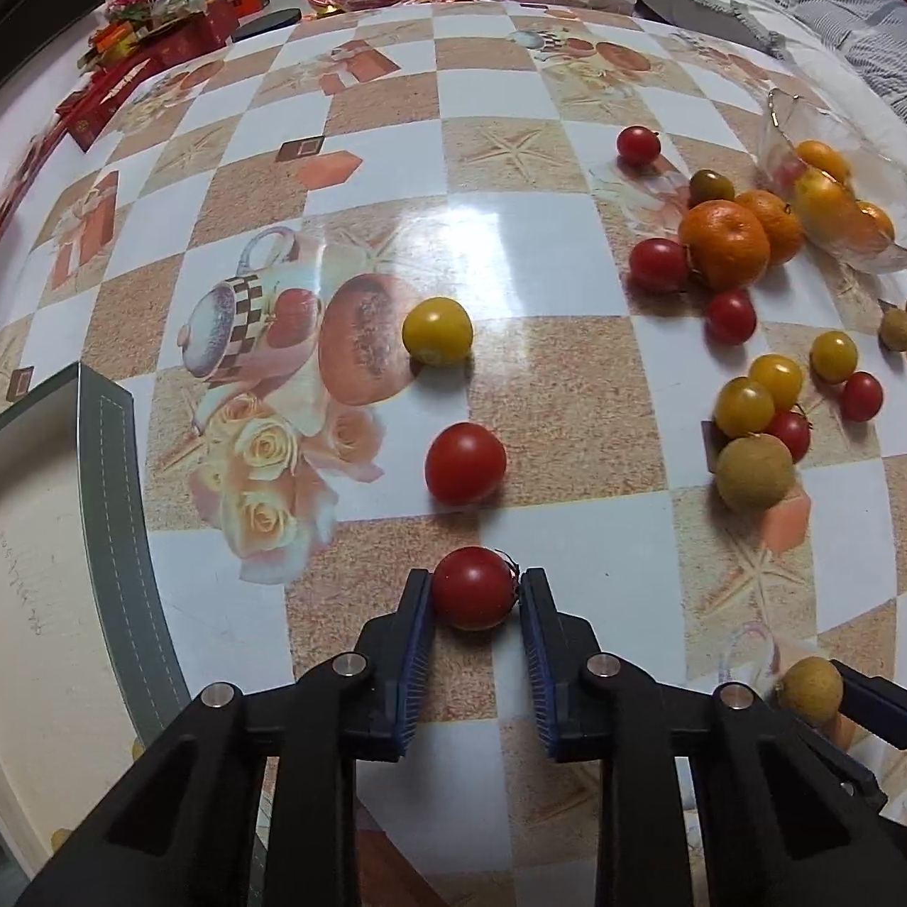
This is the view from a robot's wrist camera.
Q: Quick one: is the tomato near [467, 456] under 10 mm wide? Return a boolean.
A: false
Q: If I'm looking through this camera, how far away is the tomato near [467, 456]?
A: 119 mm
